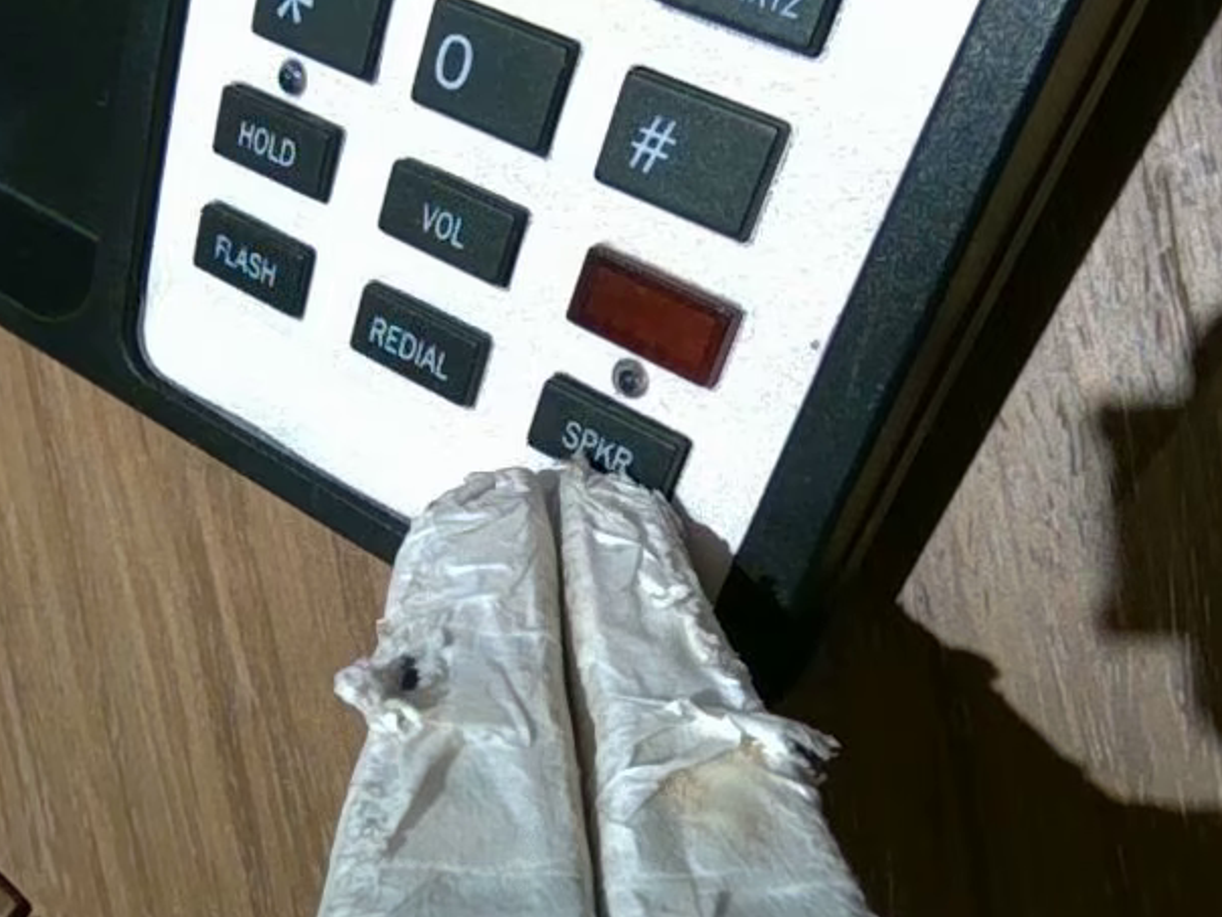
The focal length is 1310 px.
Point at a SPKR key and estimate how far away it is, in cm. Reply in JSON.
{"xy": [612, 434], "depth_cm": 11.8}
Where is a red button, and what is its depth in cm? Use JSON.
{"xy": [654, 316], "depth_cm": 11.3}
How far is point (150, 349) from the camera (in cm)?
15.0
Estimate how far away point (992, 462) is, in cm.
13.3
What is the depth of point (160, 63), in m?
0.137
